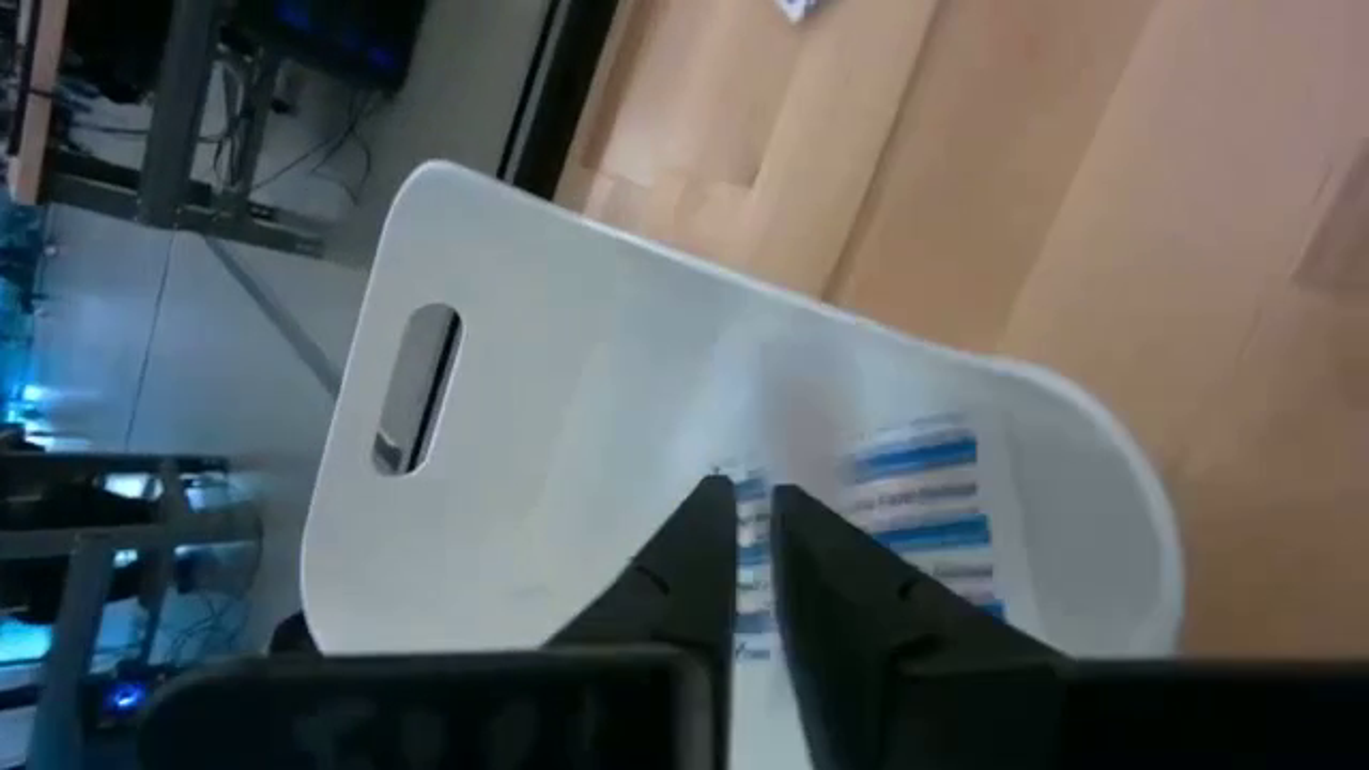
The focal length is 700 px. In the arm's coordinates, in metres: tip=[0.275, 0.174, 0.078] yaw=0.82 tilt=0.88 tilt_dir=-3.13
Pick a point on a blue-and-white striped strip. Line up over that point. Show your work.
Blue-and-white striped strip: at (923, 497)
Spot straight below the gripper: (927, 528)
Gap right in the image: about -0.001 m
Gap up in the image: about 0.007 m
Image right, in the arm's axes = (cos(yaw), sin(yaw)) = (cos(0.82), sin(0.82)) = (0.682, 0.731)
Image up, in the arm's axes = (-sin(yaw), cos(yaw)) = (-0.731, 0.682)
Move = gap right * image right + gap up * image up = -0.001 * (0.682, 0.731) + 0.007 * (-0.731, 0.682) = (-0.006, 0.004) m
Goal = tip + move = (0.275, 0.174) + (-0.006, 0.004) = (0.269, 0.178) m
Length of the move = sqrt((-0.006)^2 + 0.004^2) = 0.007 m
Already lined up (within 0.02 m)? 0.007 < 0.02, so yes
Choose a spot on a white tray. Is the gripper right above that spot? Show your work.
White tray: at (535, 366)
Spot straight below the gripper: (927, 528)
Gap right in the image: about -0.115 m
Gap up in the image: about 0.054 m
Image right, in the arm's axes = (cos(yaw), sin(yaw)) = (cos(0.82), sin(0.82)) = (0.682, 0.731)
Image up, in the arm's axes = (-sin(yaw), cos(yaw)) = (-0.731, 0.682)
Move = gap right * image right + gap up * image up = -0.115 * (0.682, 0.731) + 0.054 * (-0.731, 0.682) = (-0.118, -0.047) m
Goal = tip + move = (0.275, 0.174) + (-0.118, -0.047) = (0.157, 0.127) m
Length of the move = sqrt((-0.118)^2 + (-0.047)^2) = 0.127 m
Lined up (within 0.02 m)? 0.127 >= 0.02, so no
